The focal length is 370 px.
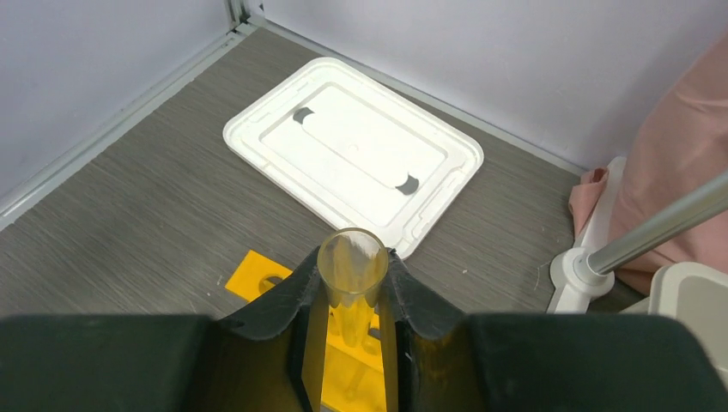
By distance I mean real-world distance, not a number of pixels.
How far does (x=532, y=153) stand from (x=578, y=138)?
58 millimetres

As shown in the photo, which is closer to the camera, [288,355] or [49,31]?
[288,355]

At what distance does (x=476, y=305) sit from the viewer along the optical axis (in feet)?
1.32

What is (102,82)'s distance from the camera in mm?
517

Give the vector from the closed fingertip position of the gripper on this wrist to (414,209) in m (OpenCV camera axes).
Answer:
(0.069, -0.019, 0.298)

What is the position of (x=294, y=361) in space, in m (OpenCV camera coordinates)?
(-0.013, 0.030, 0.074)

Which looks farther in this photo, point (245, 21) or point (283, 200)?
point (245, 21)

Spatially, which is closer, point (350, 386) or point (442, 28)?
point (350, 386)

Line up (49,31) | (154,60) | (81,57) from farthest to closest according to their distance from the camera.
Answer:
(154,60) → (81,57) → (49,31)

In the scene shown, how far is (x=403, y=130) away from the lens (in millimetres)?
513

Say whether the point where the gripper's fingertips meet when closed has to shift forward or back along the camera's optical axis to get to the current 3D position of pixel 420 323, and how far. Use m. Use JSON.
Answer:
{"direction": "back", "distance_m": 0.075}

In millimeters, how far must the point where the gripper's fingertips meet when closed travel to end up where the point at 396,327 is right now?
69

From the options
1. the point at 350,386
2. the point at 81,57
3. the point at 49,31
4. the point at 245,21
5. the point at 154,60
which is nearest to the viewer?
the point at 350,386

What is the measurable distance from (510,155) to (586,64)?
0.14 m

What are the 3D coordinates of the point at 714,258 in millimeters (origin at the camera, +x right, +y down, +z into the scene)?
(311, 42, 322)

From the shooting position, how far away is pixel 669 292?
266mm

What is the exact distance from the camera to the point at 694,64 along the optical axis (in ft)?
0.93

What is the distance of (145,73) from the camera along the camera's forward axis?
0.56m

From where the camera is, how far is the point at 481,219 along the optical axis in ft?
1.49

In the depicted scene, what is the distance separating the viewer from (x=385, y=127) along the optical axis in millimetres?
514

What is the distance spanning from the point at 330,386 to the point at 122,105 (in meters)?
0.51

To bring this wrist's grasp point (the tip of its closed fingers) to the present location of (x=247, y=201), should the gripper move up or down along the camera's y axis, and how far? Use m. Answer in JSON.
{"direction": "up", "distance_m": 0.029}

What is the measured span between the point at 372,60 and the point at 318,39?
0.10 m

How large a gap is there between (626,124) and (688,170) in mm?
161

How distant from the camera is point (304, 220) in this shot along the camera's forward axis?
0.44 metres

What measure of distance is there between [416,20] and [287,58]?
0.21 m

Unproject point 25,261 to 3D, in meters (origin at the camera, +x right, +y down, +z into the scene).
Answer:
(-0.364, 0.055, 0.400)
